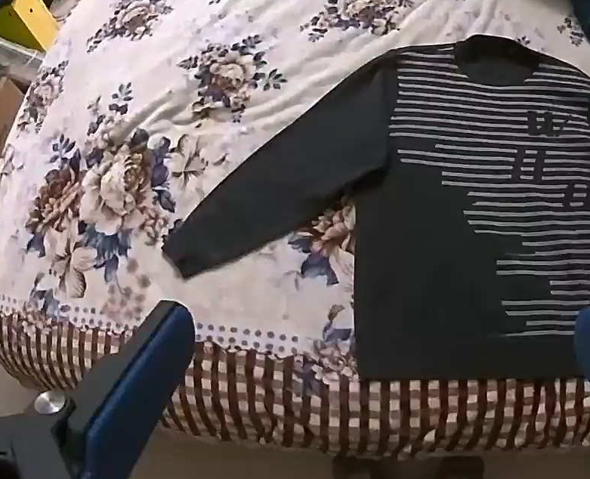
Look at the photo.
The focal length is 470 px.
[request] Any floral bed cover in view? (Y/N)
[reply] Y
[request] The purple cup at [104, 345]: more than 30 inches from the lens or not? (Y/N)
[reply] no purple cup in view
